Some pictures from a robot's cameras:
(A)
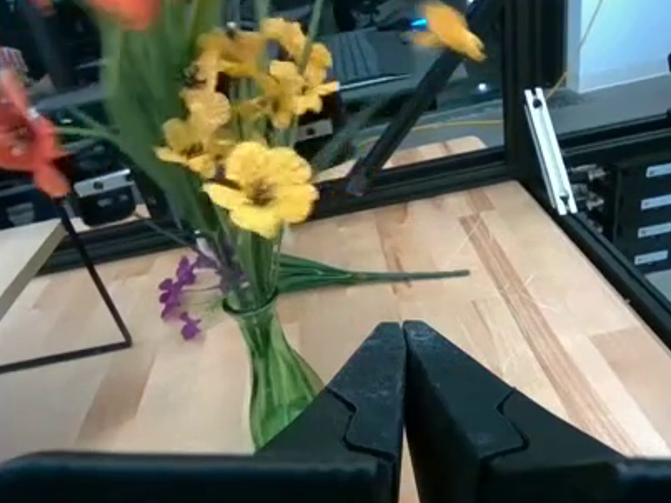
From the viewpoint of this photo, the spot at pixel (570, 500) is 3.9 cm away.
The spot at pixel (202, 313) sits 57.0 cm from the camera.
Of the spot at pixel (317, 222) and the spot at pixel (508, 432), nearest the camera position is the spot at pixel (508, 432).
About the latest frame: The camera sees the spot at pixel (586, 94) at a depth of 335.2 cm.
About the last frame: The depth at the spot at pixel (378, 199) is 71.2 cm.
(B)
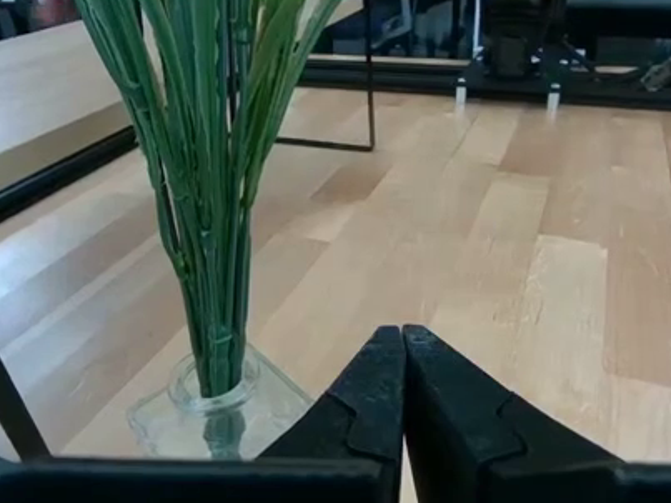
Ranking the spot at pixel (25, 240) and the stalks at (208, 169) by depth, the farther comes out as the spot at pixel (25, 240).
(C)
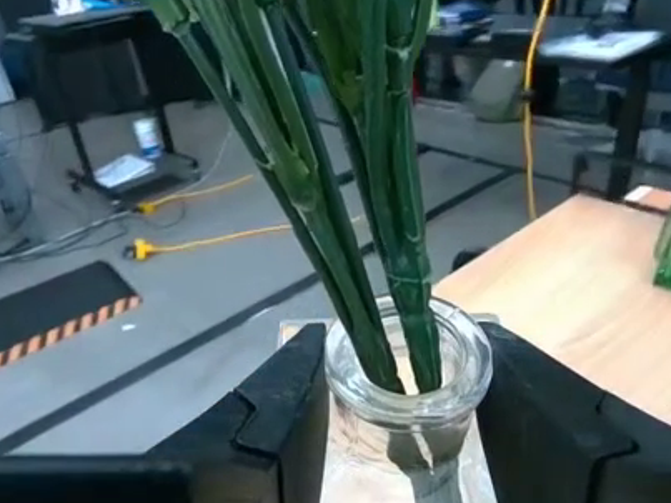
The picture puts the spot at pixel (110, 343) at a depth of 237.3 cm.
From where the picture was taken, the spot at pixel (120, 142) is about 391.6 cm away.
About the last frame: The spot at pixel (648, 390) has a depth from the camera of 22.9 cm.
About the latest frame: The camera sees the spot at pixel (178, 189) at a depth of 359.2 cm.
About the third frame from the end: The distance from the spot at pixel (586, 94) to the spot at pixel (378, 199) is 317.7 cm.
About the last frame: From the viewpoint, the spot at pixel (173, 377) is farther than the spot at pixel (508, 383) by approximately 206.7 cm.
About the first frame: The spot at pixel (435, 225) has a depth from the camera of 64.7 cm.
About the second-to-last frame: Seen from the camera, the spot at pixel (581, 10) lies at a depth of 84.6 cm.
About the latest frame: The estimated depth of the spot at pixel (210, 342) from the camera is 232.7 cm.
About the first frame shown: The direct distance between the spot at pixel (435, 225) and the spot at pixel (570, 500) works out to 61.8 cm.
